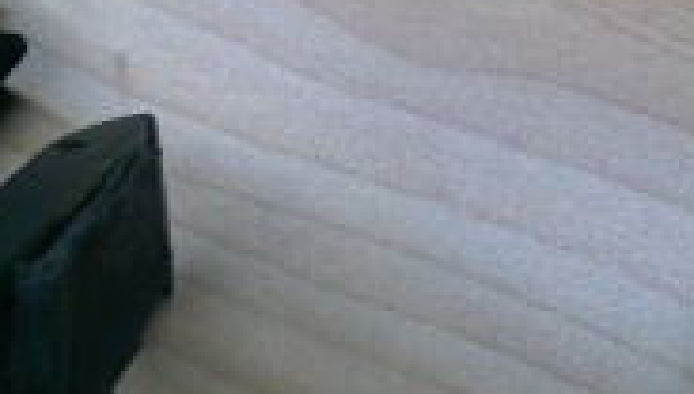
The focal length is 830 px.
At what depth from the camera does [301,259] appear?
0.108 metres

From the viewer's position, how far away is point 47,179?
7.6cm

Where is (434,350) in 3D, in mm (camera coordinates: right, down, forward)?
(11, 18, 102)

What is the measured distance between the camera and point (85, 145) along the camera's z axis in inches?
3.25

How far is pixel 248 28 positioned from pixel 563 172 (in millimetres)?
50

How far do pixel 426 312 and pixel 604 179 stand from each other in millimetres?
30

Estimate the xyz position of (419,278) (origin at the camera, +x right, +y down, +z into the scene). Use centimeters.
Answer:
(0.9, 1.0, 10.5)

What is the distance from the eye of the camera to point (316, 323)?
0.342ft

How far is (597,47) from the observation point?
0.381ft

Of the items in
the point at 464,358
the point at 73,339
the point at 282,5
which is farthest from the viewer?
the point at 282,5

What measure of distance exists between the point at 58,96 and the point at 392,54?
48mm

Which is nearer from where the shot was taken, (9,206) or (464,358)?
(9,206)

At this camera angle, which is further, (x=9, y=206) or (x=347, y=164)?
(x=347, y=164)

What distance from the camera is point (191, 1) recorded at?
124 millimetres

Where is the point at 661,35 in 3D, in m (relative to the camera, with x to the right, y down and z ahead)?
(0.046, -0.024, 0.116)

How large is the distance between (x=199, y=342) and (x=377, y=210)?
2.7 centimetres

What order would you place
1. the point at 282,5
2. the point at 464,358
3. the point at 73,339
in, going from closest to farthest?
1. the point at 73,339
2. the point at 464,358
3. the point at 282,5

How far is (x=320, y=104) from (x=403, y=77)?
0.041 feet

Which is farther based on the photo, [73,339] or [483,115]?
[483,115]

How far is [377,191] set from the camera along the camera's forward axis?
0.362ft

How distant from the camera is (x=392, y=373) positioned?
0.332 ft

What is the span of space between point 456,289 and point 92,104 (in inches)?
2.25

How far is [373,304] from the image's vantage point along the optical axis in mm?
105
